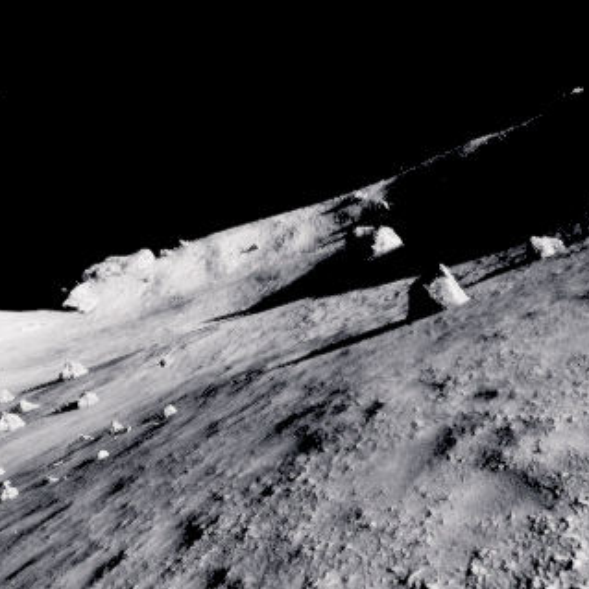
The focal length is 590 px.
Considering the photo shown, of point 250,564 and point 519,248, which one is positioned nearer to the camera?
point 250,564

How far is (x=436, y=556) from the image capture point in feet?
15.6

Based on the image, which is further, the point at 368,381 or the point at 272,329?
the point at 272,329

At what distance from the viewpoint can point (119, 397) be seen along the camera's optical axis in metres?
27.9

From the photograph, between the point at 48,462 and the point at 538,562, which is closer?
the point at 538,562

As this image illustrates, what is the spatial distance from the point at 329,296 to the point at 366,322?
695 inches

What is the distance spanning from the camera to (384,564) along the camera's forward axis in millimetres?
4944

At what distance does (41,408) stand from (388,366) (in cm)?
2577

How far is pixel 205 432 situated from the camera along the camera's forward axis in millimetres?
12560

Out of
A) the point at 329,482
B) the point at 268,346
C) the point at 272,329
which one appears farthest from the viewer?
the point at 272,329

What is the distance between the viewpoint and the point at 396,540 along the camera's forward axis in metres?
5.23

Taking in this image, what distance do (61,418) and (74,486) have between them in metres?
15.9

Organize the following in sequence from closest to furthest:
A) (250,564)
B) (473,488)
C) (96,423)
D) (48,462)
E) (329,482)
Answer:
1. (473,488)
2. (250,564)
3. (329,482)
4. (48,462)
5. (96,423)

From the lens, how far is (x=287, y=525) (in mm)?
6427

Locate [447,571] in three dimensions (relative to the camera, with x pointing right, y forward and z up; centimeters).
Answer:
(119, 451, -211)

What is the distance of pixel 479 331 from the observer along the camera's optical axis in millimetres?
11482

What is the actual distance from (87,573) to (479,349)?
264 inches

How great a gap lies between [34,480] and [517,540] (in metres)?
13.3

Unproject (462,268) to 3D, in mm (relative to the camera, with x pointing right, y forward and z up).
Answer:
(9485, 32006, 1445)

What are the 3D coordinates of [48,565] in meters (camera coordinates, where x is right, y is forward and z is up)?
(-3.07, 8.20, -3.46)

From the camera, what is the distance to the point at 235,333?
124 feet

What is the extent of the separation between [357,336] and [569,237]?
482 inches

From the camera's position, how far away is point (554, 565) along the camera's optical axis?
4067mm
